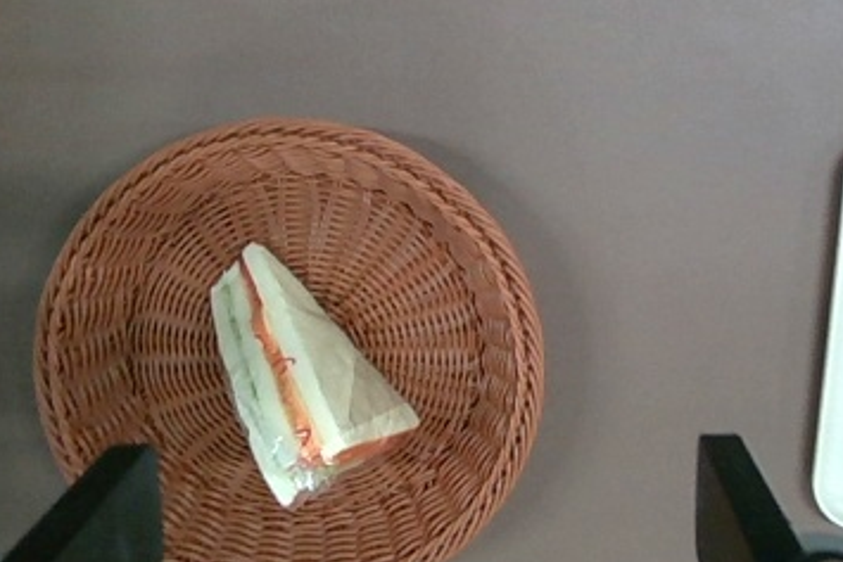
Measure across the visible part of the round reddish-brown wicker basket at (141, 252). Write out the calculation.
Physical size ≈ 29.2 cm
Edges: (114, 185), (474, 536)
Size in pixels = √((474 - 114)² + (536 - 185)²) = 503 px
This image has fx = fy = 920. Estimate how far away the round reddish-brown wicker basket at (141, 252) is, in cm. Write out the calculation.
Distance from the camera = focal length · physical size / size in pixels = 920 · 29.2 / 503 = 53.4 cm
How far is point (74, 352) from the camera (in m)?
0.536
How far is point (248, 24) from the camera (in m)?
0.567
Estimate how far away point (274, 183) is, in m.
0.560
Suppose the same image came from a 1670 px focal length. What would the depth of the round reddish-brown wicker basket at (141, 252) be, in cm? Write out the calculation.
Distance from the camera = focal length · physical size / size in pixels = 1670 · 29.2 / 503 = 96.9 cm
